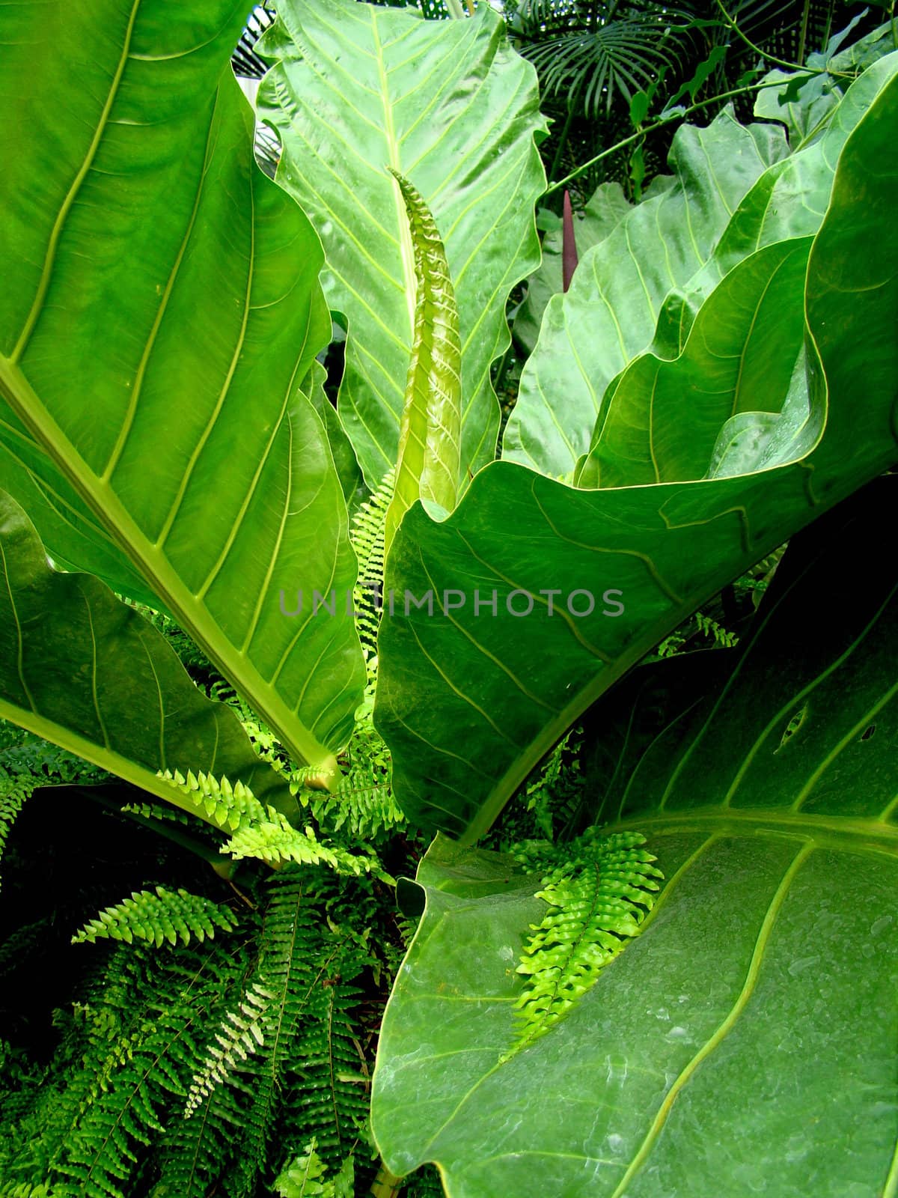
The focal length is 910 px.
As for pixel (542, 595) and pixel (830, 955), the farther away is pixel (542, 595).
The distance from the camera to the fern leaflet at (581, 919) is 634 mm.
Pixel (164, 565) and pixel (830, 955) are 596 mm apart.
The distance from the fern leaflet at (581, 919) to pixel (542, 595) is 229 mm.
